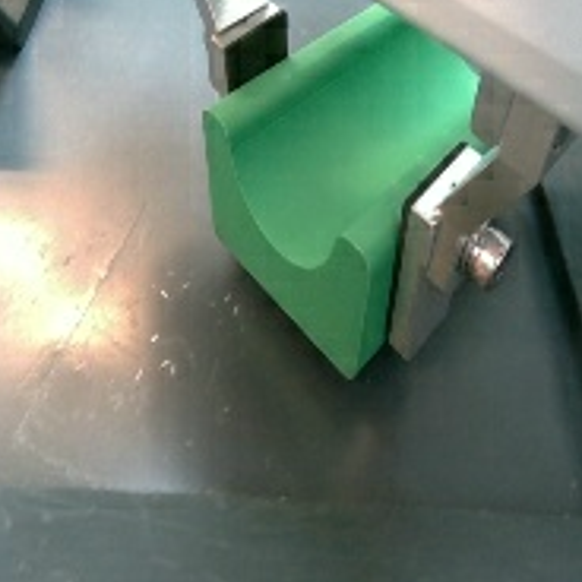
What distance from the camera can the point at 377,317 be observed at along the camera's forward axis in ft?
0.41

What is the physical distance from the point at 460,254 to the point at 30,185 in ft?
0.47

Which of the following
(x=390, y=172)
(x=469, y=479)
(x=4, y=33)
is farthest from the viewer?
(x=4, y=33)

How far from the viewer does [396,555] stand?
3.91 inches

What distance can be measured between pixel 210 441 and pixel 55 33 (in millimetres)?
160

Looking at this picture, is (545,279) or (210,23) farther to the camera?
(545,279)

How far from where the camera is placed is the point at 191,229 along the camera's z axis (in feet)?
0.55

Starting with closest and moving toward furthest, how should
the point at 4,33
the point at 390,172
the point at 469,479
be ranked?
the point at 469,479 < the point at 390,172 < the point at 4,33

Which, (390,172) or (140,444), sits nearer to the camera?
(140,444)

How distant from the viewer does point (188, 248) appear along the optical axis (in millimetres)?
165

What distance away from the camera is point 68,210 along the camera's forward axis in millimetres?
169

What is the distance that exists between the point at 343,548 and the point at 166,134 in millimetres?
137

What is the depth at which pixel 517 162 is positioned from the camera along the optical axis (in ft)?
0.32

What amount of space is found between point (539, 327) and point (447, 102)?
0.212ft

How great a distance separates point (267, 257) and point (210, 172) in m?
0.03

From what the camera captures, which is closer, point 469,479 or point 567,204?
point 469,479

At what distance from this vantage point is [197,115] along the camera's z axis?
19.7 cm

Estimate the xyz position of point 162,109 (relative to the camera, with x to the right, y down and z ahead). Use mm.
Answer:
(-50, -53, 197)

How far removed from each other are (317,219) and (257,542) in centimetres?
7.1

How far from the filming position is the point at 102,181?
0.18 m

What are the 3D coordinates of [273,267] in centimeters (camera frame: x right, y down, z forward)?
(-0.5, -0.5, 14.2)

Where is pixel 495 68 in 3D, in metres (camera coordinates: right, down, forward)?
(0.029, -0.024, 0.071)

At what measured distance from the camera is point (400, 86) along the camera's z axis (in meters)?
0.17
